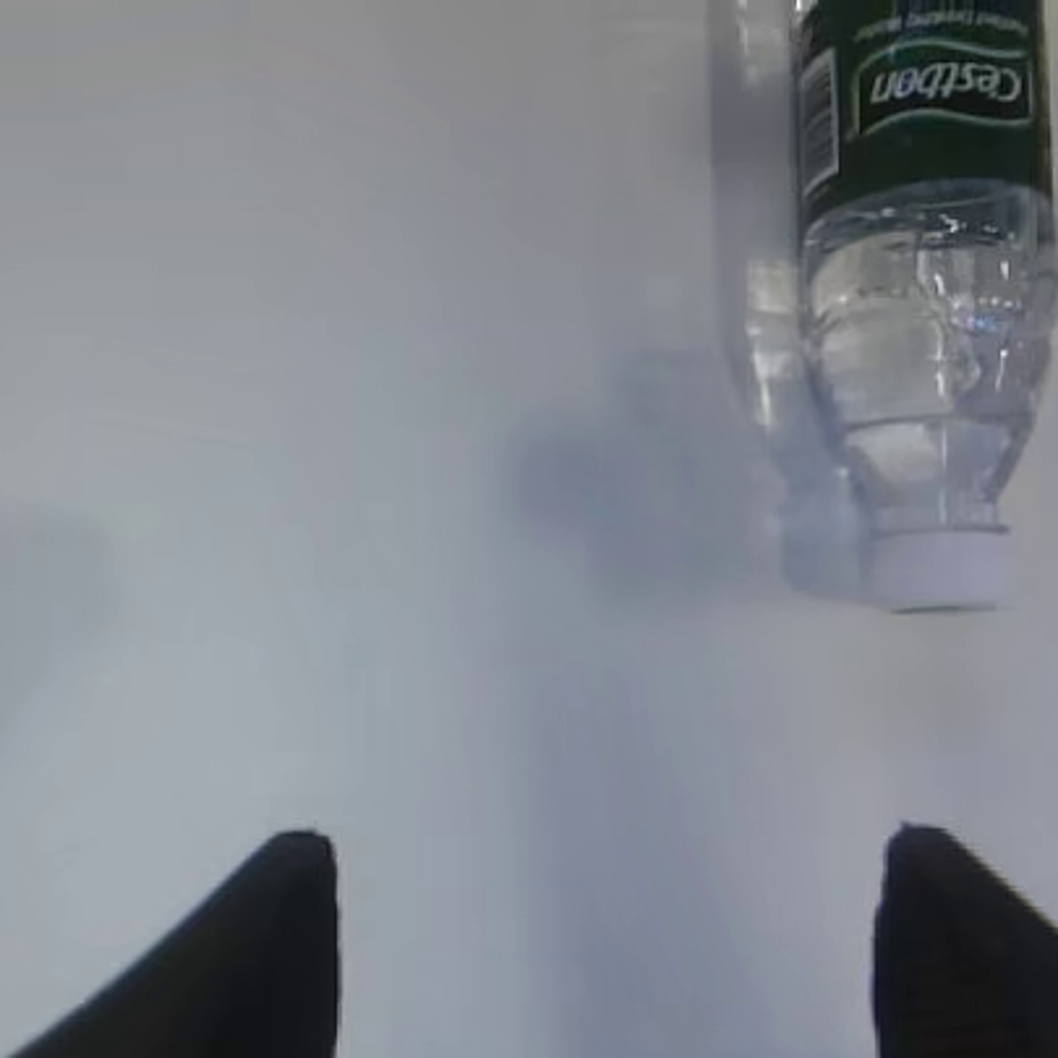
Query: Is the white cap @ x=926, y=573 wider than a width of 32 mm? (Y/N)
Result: N
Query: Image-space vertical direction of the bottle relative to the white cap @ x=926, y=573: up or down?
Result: up
